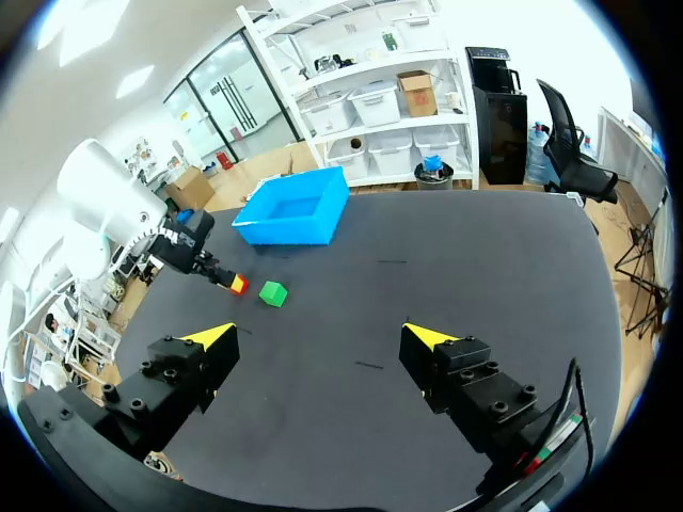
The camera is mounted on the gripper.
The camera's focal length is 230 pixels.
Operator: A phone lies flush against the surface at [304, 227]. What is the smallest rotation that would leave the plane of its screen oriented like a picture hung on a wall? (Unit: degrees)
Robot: About 1 degree
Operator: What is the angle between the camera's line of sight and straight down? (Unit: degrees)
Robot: About 44 degrees
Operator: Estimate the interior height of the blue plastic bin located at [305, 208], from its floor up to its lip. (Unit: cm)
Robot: About 7.0cm
